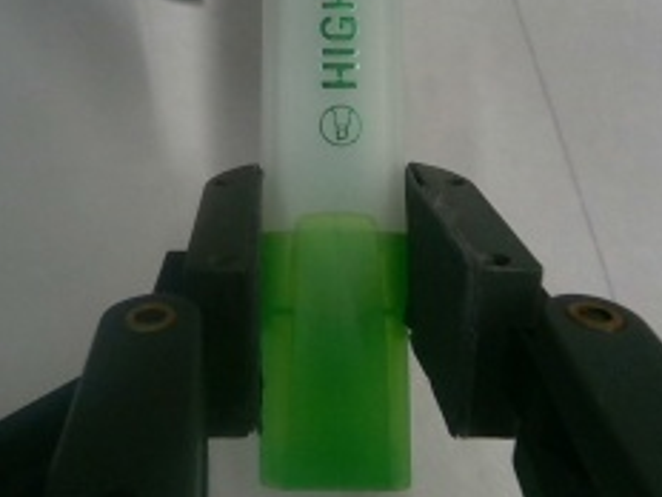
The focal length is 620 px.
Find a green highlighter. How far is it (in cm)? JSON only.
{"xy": [335, 375], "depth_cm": 8.2}
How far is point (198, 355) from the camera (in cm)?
6.3
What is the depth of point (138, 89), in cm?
14.6
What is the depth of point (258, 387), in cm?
7.5
